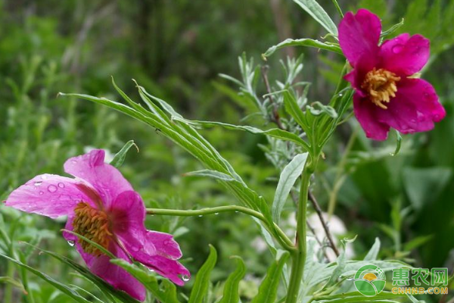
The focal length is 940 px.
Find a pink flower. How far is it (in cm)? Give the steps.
Location: (102, 220)
Edge pixels: (40, 175), (182, 284)
Span in the image = √((182 - 40)² + (284 - 175)²) = 179 px
Actual span ≈ 8.5 cm
Distance = focal length · actual span / span in the image = 940 · 8.5 / 179 = 44.6 cm
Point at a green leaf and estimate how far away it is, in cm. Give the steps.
Location: (253, 129)
Edge pixels: (175, 119), (307, 145)
Span in the image = √((307 - 175)² + (145 - 119)²) = 135 px
Actual span ≈ 6.4 cm
Distance = focal length · actual span / span in the image = 940 · 6.4 / 135 = 44.6 cm
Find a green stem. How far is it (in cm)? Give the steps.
Location: (228, 208)
Edge pixels: (147, 208), (290, 240)
Span in the image = √((290 - 147)² + (240 - 208)²) = 147 px
Actual span ≈ 7.1 cm
Distance = focal length · actual span / span in the image = 940 · 7.1 / 147 = 45.4 cm
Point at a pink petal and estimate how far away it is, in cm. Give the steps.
Location: (48, 195)
Edge pixels: (6, 200), (88, 196)
Span in the image = √((88 - 6)² + (200 - 196)²) = 82 px
Actual span ≈ 3.9 cm
Distance = focal length · actual span / span in the image = 940 · 3.9 / 82 = 44.7 cm
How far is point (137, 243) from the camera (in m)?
0.438
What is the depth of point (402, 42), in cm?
46.3
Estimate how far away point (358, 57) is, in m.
0.444
